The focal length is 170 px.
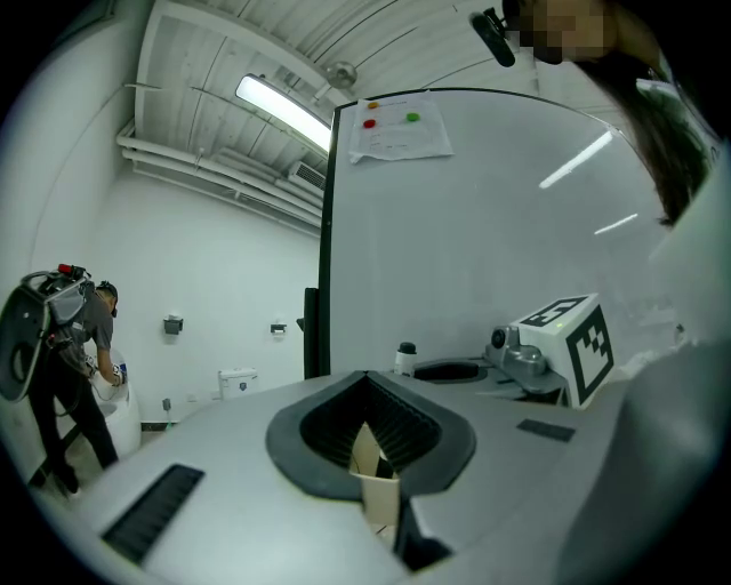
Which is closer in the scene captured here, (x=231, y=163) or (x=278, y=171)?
(x=231, y=163)

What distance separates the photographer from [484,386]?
0.094 m

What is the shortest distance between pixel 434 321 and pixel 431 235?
12.3 centimetres

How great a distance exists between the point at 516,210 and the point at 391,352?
29.1 cm

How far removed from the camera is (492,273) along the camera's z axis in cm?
20.3

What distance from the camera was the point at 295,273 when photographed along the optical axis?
2.255m

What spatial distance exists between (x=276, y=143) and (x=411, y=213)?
2079 millimetres

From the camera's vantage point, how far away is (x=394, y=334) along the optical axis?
227 millimetres

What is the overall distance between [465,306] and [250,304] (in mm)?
2150

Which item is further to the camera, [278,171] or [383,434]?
[278,171]

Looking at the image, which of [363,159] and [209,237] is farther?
[209,237]

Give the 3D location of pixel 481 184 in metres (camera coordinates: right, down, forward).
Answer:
(0.191, -0.176, 0.225)

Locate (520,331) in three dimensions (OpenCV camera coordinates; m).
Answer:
(0.134, 0.035, 0.117)

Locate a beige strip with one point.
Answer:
(379, 498)

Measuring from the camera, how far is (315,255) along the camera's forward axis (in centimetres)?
253.5

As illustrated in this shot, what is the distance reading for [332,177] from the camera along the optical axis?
306mm

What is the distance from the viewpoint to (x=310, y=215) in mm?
2130

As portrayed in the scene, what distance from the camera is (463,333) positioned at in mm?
203
